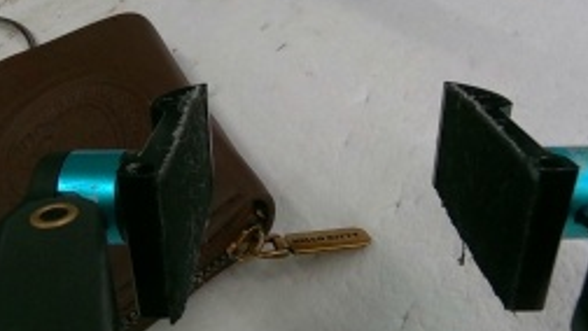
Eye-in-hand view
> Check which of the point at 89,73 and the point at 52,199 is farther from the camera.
point at 89,73
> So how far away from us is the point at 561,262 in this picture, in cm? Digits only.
12.7
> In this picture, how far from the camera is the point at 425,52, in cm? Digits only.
18.2
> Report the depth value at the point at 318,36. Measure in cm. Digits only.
19.5
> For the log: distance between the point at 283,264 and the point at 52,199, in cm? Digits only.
7.9
